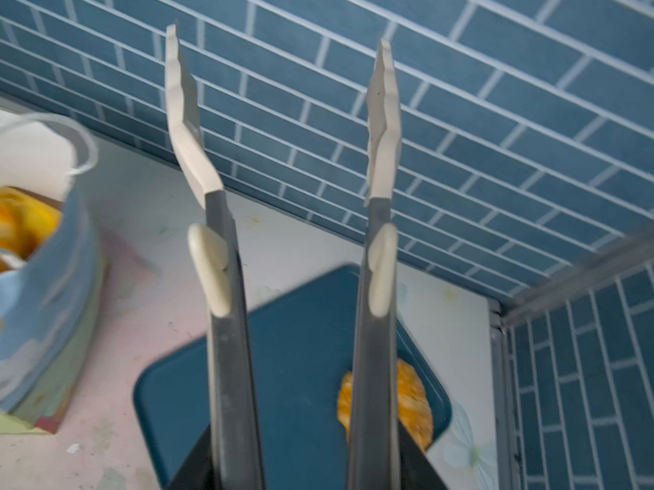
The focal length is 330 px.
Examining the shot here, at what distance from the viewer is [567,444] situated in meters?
0.52

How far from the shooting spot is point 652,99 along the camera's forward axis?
37.3 cm

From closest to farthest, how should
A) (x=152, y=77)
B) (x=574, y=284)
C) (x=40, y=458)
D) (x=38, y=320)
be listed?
1. (x=38, y=320)
2. (x=40, y=458)
3. (x=152, y=77)
4. (x=574, y=284)

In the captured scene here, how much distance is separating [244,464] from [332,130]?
450mm

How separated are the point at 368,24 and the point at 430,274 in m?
0.44

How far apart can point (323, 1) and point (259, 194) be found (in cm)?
31.9

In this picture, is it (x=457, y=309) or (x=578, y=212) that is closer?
(x=578, y=212)

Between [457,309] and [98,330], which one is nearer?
[98,330]

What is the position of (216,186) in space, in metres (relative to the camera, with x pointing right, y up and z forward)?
(-0.032, 0.016, 0.094)

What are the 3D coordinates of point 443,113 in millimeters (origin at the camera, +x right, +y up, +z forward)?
(141, 151, 424)

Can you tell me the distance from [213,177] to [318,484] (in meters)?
0.43

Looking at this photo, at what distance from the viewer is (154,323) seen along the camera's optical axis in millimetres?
447

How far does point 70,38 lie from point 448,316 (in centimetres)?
72.2

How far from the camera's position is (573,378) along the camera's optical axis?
0.55 m

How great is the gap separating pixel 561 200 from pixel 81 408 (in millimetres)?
665

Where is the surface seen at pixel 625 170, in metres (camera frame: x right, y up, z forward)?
(0.358, 0.086, 0.438)

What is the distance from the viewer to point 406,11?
34.9 cm

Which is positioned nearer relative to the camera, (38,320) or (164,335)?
(38,320)

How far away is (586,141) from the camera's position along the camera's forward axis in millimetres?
419

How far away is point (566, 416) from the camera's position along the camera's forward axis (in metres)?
0.54

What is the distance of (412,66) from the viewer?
1.273 ft

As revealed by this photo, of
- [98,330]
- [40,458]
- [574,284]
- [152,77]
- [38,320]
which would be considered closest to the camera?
[38,320]

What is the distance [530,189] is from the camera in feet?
1.59
